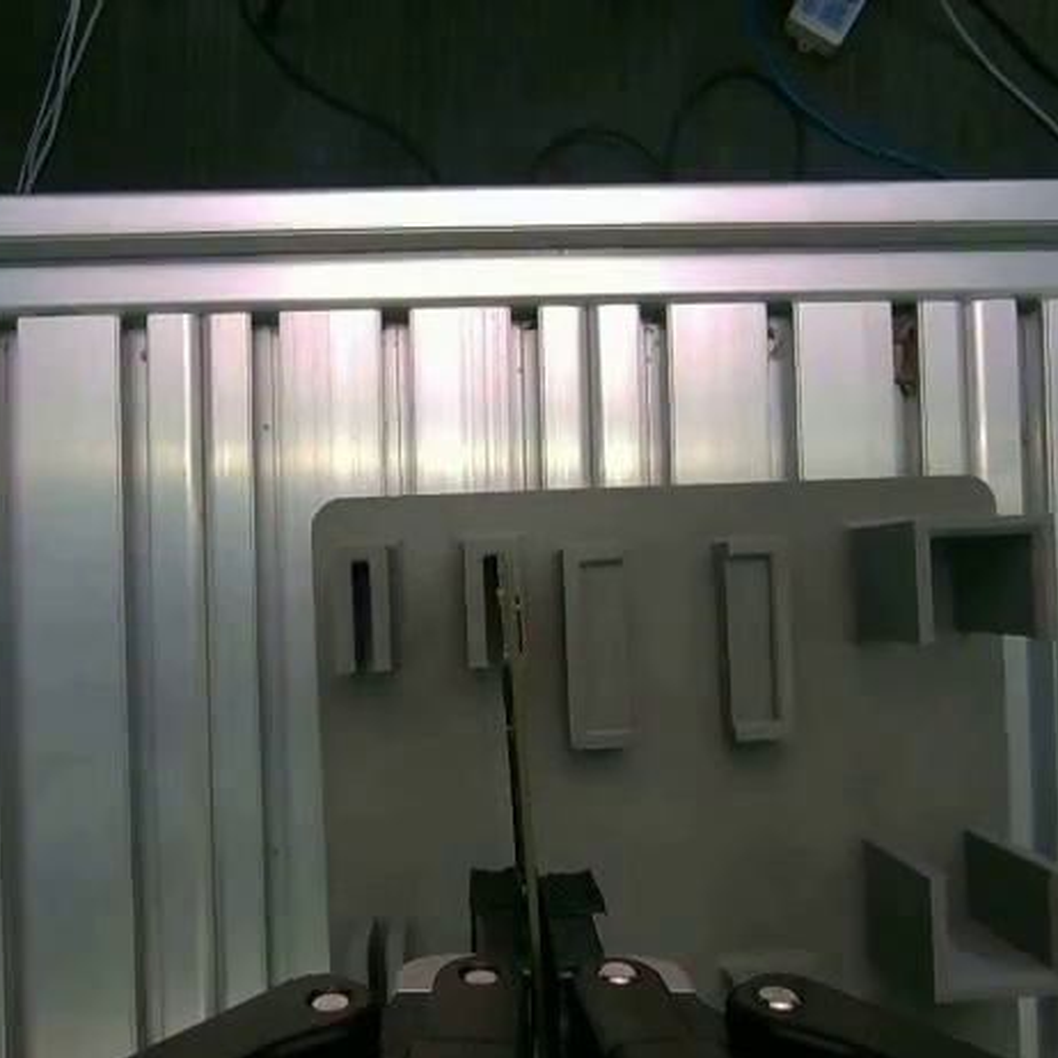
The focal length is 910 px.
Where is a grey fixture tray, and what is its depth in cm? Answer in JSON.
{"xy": [660, 827], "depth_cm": 26.8}
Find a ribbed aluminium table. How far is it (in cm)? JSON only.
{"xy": [44, 690], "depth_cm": 27.5}
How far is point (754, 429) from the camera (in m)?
0.279
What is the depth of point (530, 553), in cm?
26.7
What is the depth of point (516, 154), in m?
1.107
